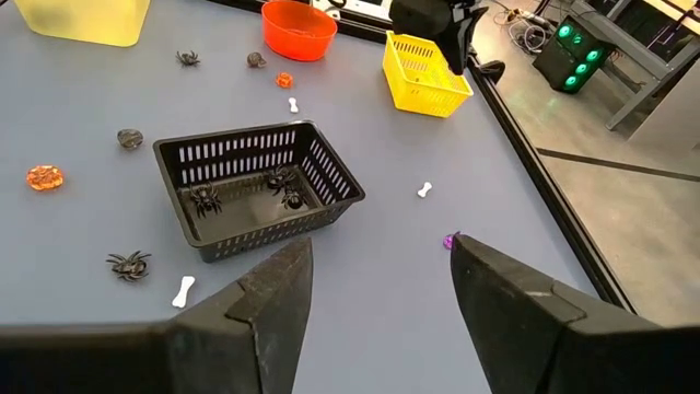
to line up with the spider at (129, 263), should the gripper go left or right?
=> Left.
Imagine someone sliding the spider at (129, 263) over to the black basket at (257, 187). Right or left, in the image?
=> Right.
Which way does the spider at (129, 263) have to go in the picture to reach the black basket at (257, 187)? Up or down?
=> Up.
